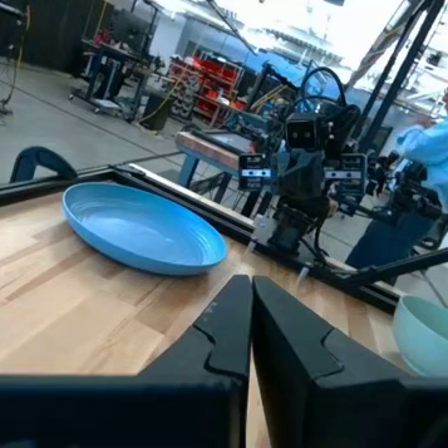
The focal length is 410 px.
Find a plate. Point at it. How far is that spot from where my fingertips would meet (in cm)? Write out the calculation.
Where the fingertips would meet: pixel (258, 296), depth ≈ 11.0 cm
Plate: pixel (139, 229), depth ≈ 64.8 cm
Forward = object depth − fingertip depth = 64.8 − 11.0 = 53.8 cm
Right of the fingertips ≈ -13.8 cm
Down from the fingertips ≈ -1.3 cm
Total distance = √(forward² + right² + down²) = √(53.8² + (-13.8)² + (-1.3)²) = 55.6 cm
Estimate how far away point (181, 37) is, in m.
4.920
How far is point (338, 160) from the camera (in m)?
0.605
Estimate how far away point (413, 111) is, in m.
4.637
